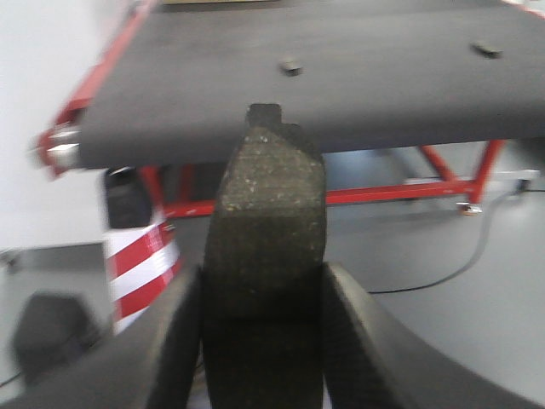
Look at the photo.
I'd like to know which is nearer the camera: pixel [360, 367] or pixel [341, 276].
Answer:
Pixel [360, 367].
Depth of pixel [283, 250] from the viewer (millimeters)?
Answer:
118 mm.
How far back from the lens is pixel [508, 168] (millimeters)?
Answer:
2090 mm.
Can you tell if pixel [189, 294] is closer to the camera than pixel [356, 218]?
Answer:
Yes.
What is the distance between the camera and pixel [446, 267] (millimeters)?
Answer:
1580 mm.
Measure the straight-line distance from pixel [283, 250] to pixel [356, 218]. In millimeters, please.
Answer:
1763 mm.
